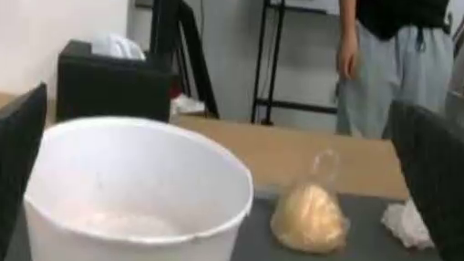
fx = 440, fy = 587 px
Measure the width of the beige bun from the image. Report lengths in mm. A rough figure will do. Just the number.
88
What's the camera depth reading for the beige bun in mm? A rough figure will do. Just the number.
526
